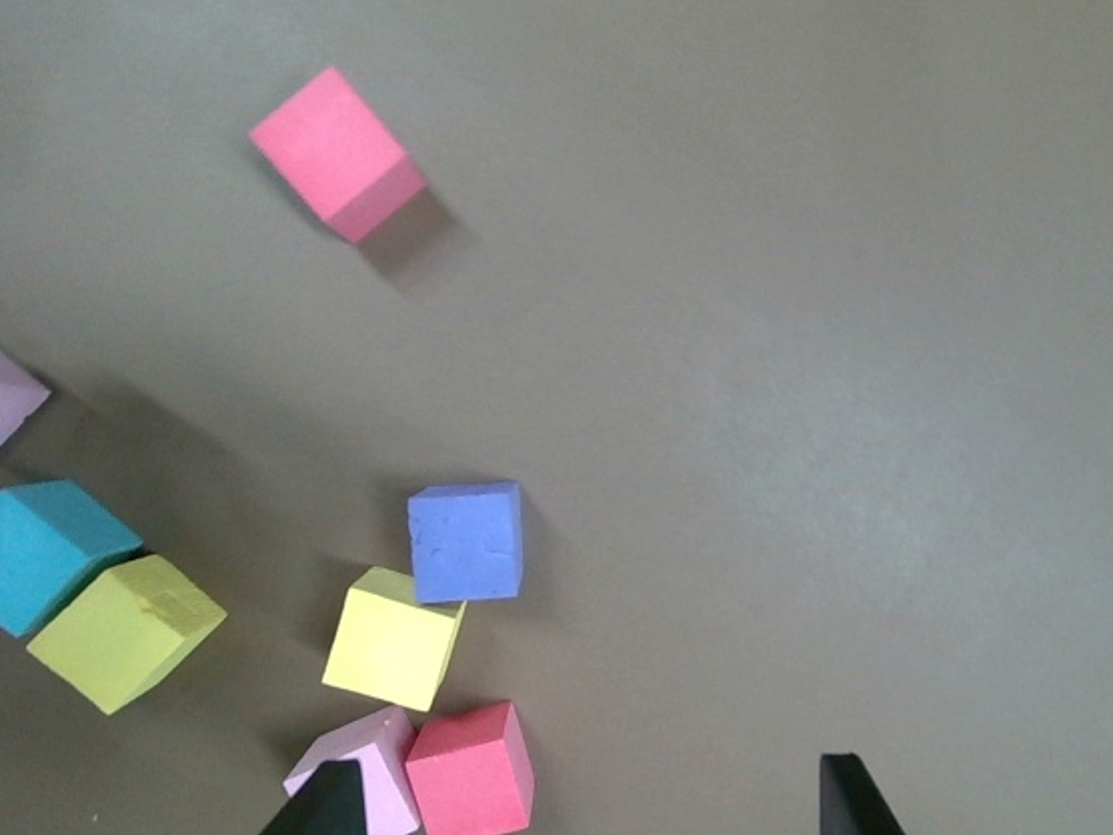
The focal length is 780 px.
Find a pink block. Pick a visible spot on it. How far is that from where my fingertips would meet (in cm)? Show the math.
Where the fingertips would meet: pixel (593, 765), depth ≈ 16.4 cm
Pink block: pixel (323, 139), depth ≈ 41.7 cm
Ahead = object depth - fingertip depth = 41.7 - 16.4 = 25.3 cm
Right of the fingertips ≈ -16.4 cm
Down from the fingertips ≈ -24.7 cm
Total distance = √(ahead² + right² + down²) = √(25.3² + (-16.4)² + (-24.7)²) = 39.0 cm
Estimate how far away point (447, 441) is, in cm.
49.6
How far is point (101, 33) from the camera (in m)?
0.46
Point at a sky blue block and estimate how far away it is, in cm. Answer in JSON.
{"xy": [61, 539], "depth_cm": 42.8}
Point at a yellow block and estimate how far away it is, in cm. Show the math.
Pixel: (141, 619)
Opposite edges: (85, 589), (168, 671)
Apparent size = √((168 - 85)² + (671 - 589)²) = 117 px
True size ≈ 6.5 cm
Distance from the camera = focal length × true size / apparent size = 780 × 6.5 / 117 = 43.3 cm
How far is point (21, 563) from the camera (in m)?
0.43
